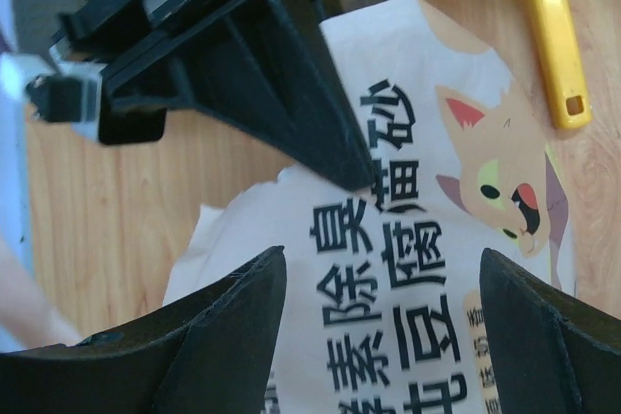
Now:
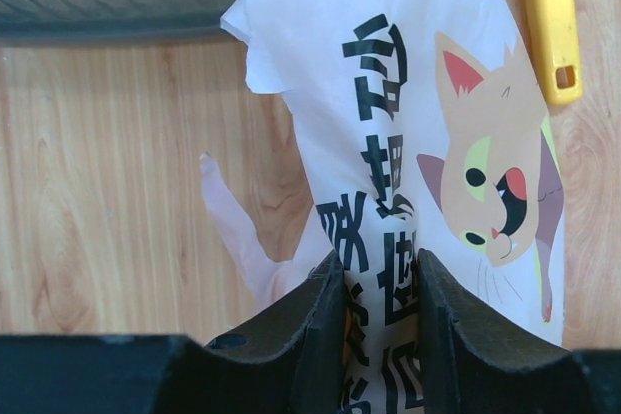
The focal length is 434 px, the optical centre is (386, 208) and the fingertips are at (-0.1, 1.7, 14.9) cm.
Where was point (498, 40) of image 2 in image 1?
[493, 86]
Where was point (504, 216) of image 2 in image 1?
[524, 221]
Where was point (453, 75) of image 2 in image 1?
[457, 114]
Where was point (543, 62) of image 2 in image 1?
[555, 94]
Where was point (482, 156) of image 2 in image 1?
[492, 175]
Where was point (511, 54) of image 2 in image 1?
[507, 95]
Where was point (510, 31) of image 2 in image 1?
[504, 78]
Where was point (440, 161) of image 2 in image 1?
[455, 180]
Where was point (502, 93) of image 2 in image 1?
[503, 124]
